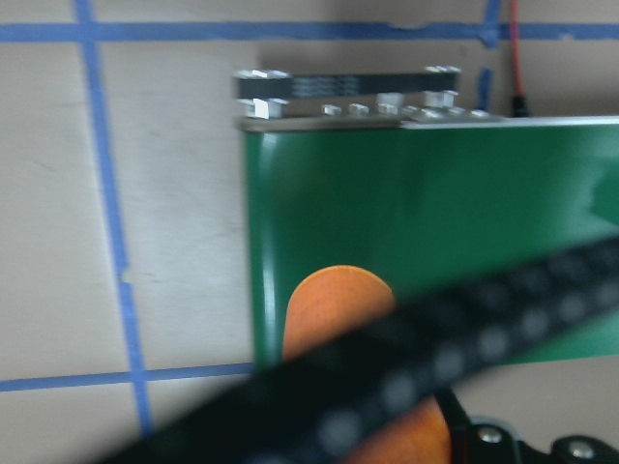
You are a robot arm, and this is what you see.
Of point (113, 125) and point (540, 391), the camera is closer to point (113, 125).
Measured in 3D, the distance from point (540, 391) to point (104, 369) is 36 centimeters.
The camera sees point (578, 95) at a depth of 30 centimeters.
